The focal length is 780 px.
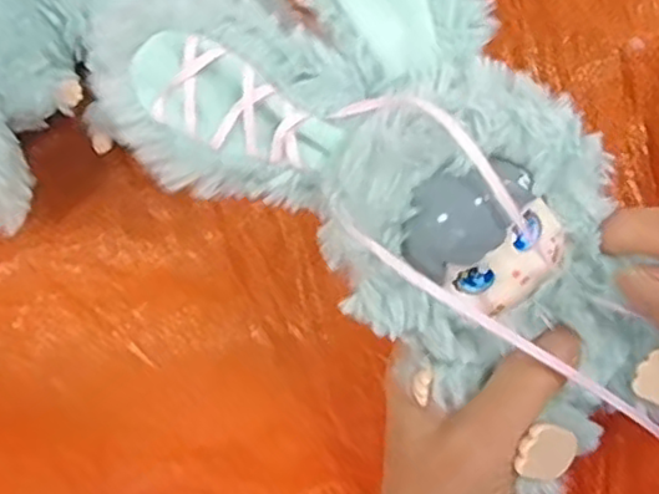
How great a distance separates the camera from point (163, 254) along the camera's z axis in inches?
14.89

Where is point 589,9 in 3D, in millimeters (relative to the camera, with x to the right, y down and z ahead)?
(129, -118, 366)

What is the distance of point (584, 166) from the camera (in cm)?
24.7

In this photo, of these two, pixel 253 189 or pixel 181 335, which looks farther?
pixel 181 335

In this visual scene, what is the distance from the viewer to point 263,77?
259 millimetres

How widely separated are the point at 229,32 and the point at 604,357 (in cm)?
17.2

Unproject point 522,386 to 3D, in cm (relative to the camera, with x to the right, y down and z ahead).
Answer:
(6.6, 4.8, 26.2)

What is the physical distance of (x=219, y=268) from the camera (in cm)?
37.9

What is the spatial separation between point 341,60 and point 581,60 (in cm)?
15.3

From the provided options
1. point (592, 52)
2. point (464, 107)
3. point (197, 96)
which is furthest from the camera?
point (592, 52)

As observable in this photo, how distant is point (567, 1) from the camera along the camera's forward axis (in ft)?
1.215

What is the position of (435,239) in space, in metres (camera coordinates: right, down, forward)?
(0.034, -0.002, 0.247)

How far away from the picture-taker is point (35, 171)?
1.240 ft

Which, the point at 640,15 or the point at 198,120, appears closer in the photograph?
the point at 198,120

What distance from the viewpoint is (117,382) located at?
380 millimetres

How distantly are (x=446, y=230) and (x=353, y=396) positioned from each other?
148 mm

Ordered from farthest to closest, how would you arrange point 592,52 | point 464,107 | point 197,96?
1. point 592,52
2. point 197,96
3. point 464,107

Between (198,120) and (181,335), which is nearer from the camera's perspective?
(198,120)

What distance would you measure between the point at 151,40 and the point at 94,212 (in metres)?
0.141

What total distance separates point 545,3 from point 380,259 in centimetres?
19.8

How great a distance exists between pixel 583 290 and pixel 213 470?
17.6 centimetres

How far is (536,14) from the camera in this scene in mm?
368

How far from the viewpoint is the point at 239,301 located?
0.384 meters
